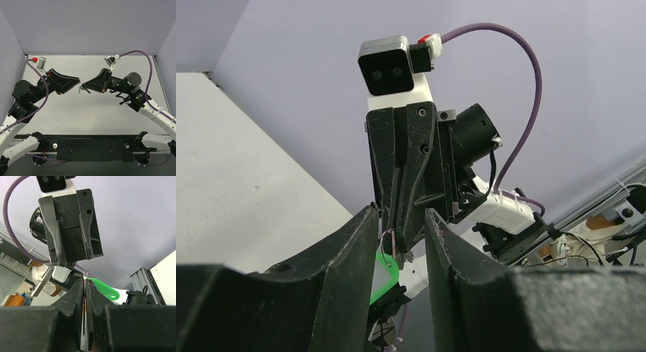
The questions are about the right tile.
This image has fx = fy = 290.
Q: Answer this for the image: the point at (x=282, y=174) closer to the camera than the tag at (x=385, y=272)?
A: no
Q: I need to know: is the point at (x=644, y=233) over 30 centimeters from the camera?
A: yes
